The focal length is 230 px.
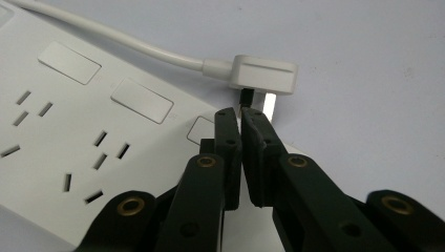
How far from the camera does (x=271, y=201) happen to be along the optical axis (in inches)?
3.08

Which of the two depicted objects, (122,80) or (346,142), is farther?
(346,142)

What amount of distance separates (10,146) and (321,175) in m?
0.131

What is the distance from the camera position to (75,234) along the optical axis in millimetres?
95

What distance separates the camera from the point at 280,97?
0.156 metres

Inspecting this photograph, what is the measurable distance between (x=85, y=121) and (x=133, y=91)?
0.027 meters

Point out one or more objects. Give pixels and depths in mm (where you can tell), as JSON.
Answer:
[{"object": "white cable", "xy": [131, 44]}, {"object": "white power strip", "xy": [79, 121], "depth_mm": 111}]

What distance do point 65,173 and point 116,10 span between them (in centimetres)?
12.2

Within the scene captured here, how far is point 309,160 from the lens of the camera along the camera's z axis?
2.88 inches

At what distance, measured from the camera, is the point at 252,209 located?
0.348 feet

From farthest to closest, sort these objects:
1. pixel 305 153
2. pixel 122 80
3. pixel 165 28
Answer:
pixel 165 28
pixel 305 153
pixel 122 80

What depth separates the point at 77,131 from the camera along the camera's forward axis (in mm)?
109

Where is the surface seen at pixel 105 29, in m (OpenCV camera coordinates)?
(-0.073, -0.060, 0.140)

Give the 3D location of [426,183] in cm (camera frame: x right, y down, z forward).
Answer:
(13.5, 3.8, 14.9)

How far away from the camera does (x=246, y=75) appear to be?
0.398 ft

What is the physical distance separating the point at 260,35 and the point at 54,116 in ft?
0.465

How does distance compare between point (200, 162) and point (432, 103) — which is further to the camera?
point (432, 103)

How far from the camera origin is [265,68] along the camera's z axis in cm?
12.1
